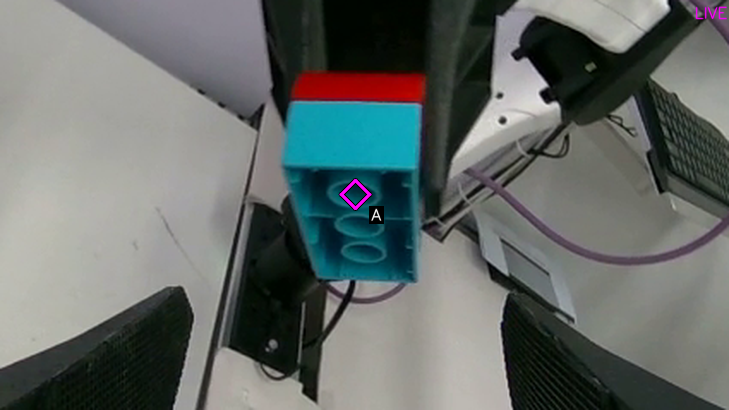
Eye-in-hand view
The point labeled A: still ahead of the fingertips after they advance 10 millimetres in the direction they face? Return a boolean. true
